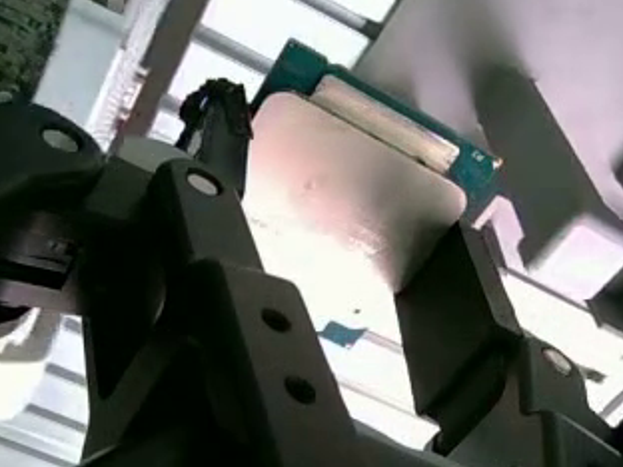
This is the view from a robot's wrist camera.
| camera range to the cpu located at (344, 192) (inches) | 5.9 |
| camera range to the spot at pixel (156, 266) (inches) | 4.1 |
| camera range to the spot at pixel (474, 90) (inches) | 15.2 |
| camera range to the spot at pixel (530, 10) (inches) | 14.4 |
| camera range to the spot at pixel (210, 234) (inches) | 4.0 |
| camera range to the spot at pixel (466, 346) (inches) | 5.3 |
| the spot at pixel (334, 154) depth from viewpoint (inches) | 5.7 |
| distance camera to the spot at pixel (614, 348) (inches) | 18.8 |
